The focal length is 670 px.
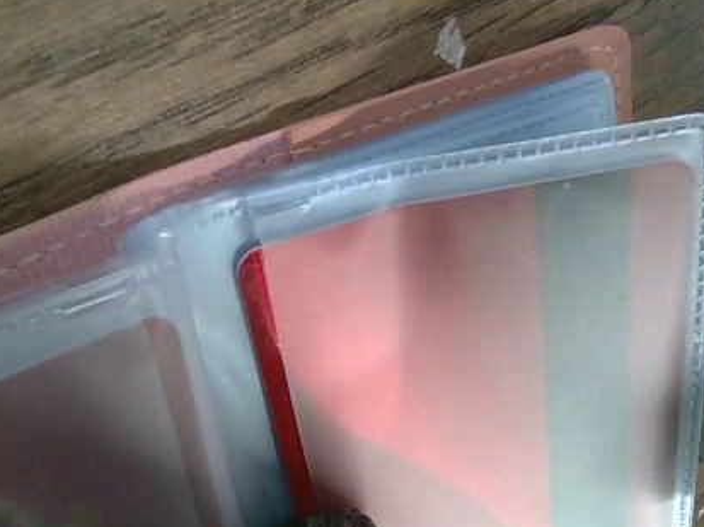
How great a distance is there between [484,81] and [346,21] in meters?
0.022

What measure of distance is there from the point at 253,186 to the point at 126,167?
0.044ft

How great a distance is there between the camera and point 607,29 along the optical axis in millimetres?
103

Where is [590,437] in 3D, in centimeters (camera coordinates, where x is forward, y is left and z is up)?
(9.1, -3.3, -2.4)

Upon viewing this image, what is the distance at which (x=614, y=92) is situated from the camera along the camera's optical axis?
0.099 m

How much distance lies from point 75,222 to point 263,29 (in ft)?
0.096

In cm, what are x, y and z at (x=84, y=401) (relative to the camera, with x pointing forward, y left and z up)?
(7.0, 2.9, -1.5)

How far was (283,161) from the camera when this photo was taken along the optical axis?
0.255 ft

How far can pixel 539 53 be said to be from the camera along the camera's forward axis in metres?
0.097

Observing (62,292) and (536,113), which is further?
(536,113)

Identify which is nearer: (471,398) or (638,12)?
(471,398)

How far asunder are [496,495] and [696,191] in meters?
0.047

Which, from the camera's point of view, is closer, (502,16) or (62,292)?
(62,292)

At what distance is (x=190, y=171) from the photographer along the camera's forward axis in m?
0.073

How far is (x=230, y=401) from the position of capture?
0.078 m

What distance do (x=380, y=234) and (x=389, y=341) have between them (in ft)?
0.045

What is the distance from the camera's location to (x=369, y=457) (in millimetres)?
86

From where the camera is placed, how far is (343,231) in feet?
0.248

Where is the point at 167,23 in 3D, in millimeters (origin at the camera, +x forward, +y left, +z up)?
(69, 19, 25)

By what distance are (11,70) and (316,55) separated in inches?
1.30

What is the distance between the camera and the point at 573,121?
0.093 m
